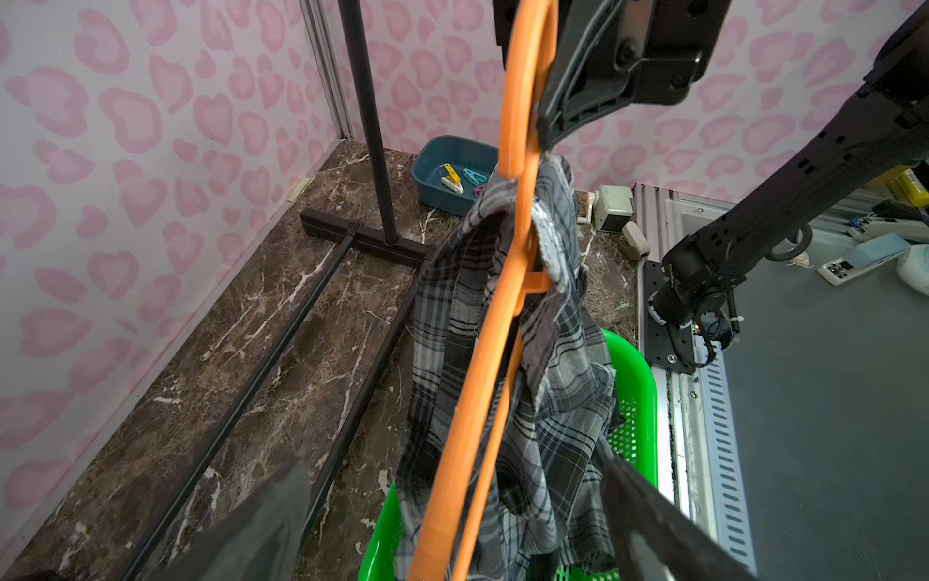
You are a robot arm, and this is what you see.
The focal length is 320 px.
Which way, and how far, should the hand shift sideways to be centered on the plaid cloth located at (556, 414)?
right: 9.9 cm
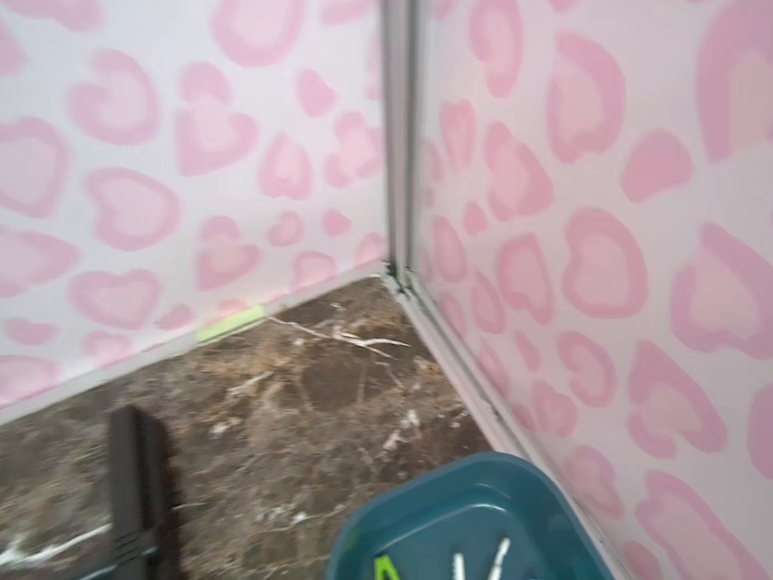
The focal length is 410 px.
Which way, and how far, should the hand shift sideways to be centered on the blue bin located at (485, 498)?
right: 7.0 cm
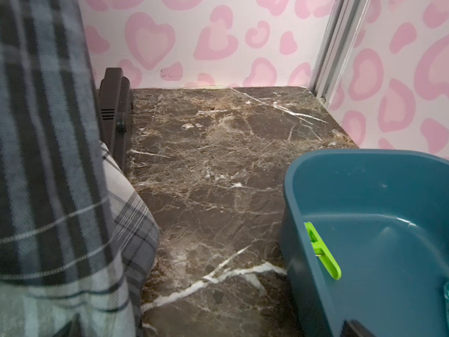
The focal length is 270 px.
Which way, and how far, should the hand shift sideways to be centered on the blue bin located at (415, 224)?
right: 18.3 cm
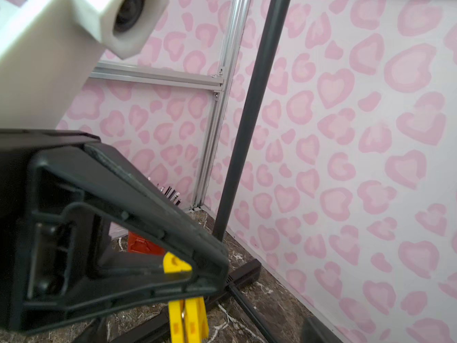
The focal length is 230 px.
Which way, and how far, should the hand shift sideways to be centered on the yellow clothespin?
left: 0.7 cm
